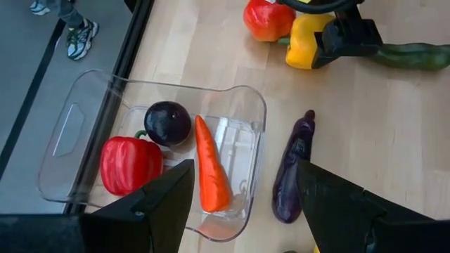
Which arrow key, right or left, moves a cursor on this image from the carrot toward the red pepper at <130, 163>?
Left.

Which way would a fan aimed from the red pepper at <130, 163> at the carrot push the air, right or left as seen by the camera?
Right.

